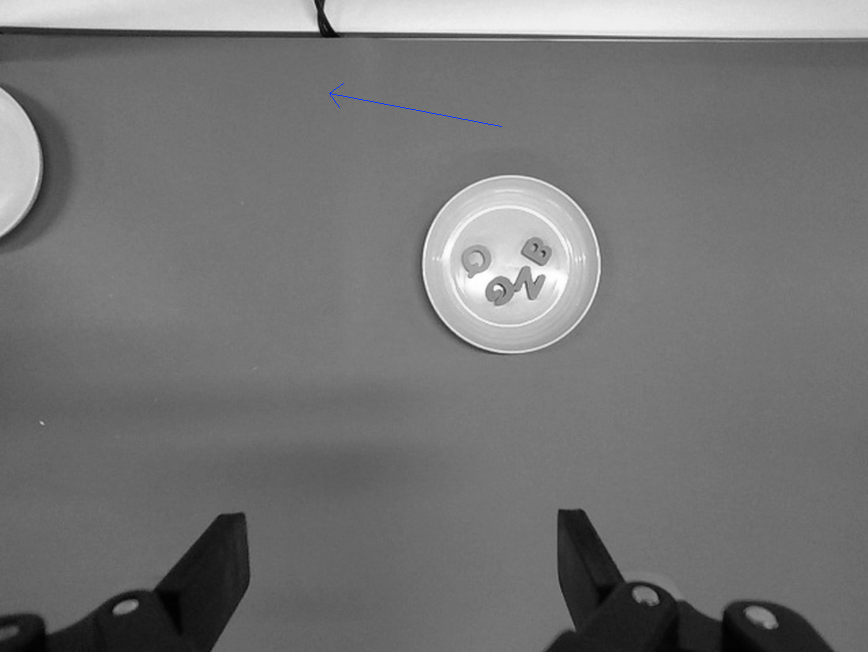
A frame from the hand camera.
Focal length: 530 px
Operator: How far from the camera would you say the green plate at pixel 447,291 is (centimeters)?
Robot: 59.0
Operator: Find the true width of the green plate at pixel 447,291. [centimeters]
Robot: 19.9
